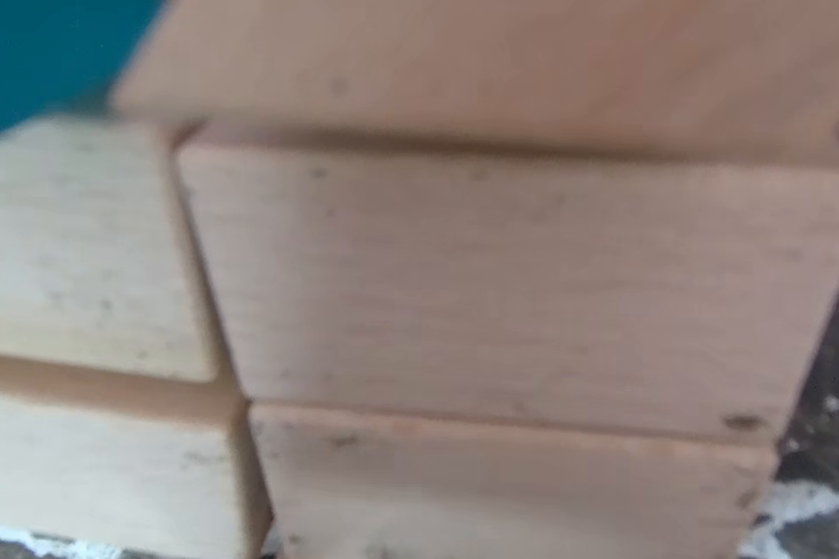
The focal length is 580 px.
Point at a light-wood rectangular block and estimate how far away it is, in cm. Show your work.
Pixel: (503, 505)
Endpoints: (270, 492), (752, 520)
Size in the image = √((752 − 270)² + (520 − 492)²) = 483 px
Real size ≈ 5.8 cm
Distance = focal length × real size / size in the image = 580 × 5.8 / 483 = 7.0 cm
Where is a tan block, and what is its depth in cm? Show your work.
Pixel: (601, 292)
Endpoints: (209, 272), (834, 294)
Size in the image = √((834 − 209)² + (294 − 272)²) = 625 px
Real size ≈ 5.8 cm
Distance = focal length × real size / size in the image = 580 × 5.8 / 625 = 5.4 cm
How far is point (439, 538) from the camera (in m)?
0.075
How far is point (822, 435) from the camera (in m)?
0.081
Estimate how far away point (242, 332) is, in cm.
6.1
